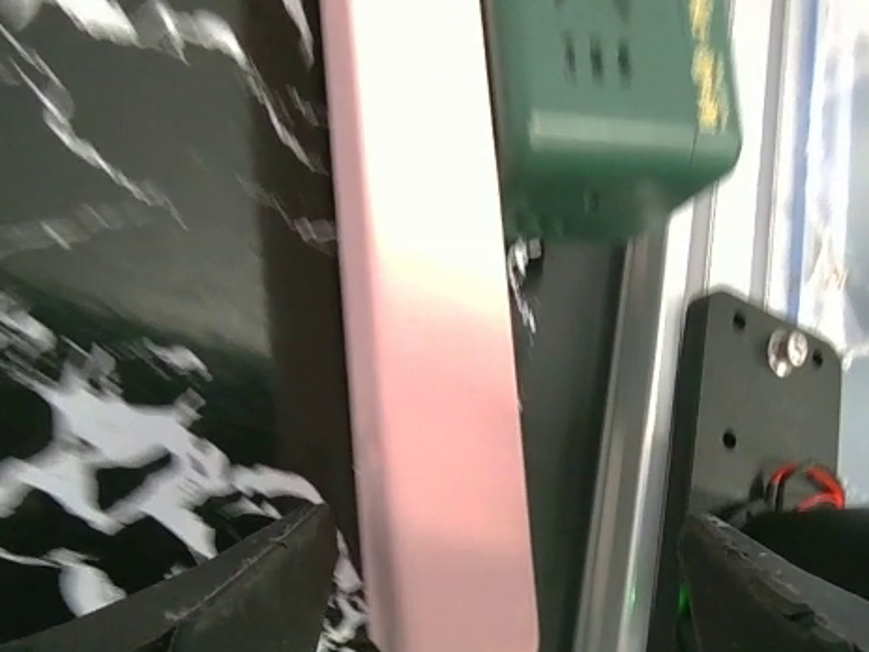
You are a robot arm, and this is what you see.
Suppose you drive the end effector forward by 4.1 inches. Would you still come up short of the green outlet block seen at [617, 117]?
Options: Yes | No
No

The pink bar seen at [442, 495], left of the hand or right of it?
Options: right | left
left

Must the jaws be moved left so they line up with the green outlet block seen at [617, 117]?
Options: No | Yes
No

